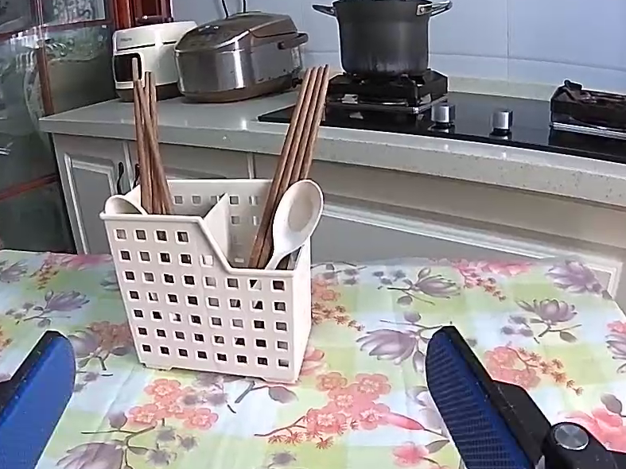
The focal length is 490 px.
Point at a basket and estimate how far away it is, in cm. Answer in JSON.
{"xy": [198, 312], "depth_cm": 36.9}
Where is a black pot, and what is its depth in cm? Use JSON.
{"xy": [383, 32], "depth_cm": 87.8}
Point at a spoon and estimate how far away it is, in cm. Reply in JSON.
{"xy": [299, 208], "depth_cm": 37.1}
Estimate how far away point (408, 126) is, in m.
0.78
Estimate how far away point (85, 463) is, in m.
0.30
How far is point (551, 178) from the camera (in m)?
0.56
